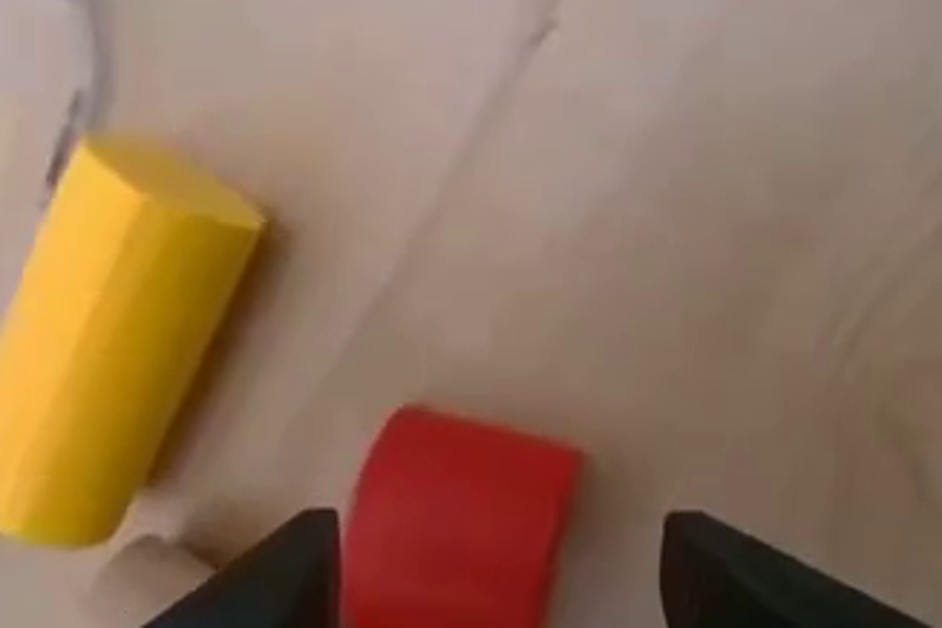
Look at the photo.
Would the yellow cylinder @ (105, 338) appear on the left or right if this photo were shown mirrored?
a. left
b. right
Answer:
b
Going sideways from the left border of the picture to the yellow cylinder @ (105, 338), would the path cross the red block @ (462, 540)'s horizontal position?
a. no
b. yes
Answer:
a
